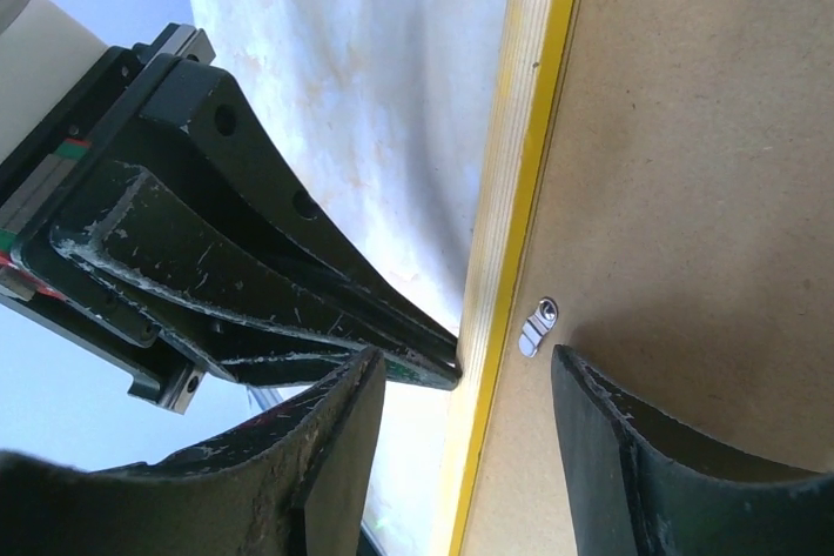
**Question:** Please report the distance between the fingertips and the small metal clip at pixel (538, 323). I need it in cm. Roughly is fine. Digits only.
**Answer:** 2

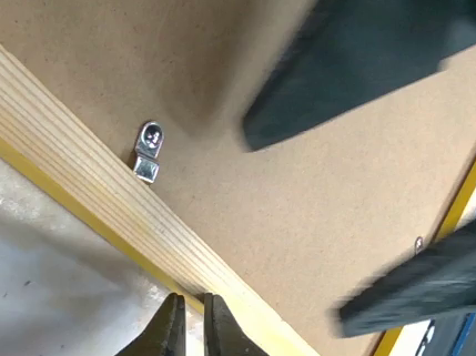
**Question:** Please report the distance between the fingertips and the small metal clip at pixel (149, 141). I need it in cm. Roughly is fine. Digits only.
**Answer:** 5

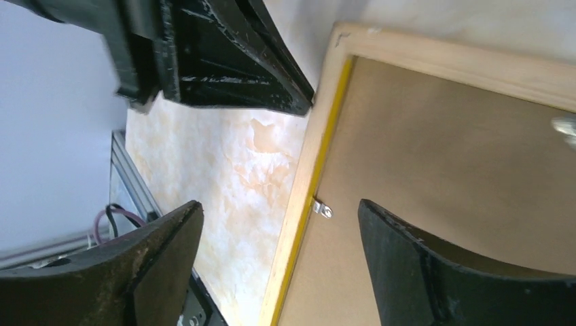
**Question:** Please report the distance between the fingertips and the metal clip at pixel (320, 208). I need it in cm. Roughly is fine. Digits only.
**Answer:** 6

